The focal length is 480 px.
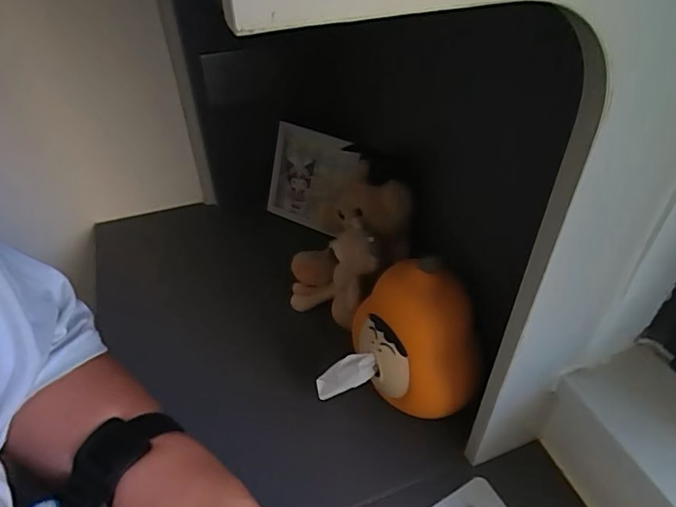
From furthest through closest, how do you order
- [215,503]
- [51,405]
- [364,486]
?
[364,486] → [51,405] → [215,503]

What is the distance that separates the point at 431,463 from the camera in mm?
554

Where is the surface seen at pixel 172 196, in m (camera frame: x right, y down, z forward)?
(-0.305, -0.106, 0.885)

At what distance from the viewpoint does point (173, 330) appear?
3.124 feet

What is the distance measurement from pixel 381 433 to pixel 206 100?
0.57 meters

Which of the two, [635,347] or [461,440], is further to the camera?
[461,440]

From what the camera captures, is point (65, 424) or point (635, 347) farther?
point (635, 347)

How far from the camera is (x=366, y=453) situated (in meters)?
0.58

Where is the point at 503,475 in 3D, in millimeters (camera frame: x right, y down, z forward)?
(220, 293, 626)

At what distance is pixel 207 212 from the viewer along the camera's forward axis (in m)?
0.93

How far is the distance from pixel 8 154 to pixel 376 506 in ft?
2.53

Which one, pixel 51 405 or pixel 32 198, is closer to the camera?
pixel 51 405

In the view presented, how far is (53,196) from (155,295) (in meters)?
0.25

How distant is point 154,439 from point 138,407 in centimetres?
2.9

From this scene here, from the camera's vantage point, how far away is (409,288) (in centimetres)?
52.7

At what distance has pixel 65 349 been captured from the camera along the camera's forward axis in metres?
0.34

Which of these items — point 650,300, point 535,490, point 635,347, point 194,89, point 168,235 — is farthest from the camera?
point 168,235

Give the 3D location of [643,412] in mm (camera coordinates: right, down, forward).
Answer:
(289, 150, 445)

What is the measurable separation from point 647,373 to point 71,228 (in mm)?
899

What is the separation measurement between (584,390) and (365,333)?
243 millimetres

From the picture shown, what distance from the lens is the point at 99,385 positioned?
1.114ft

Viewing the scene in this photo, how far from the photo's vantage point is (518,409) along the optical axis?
51.4 cm

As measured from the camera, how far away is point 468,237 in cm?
61.9
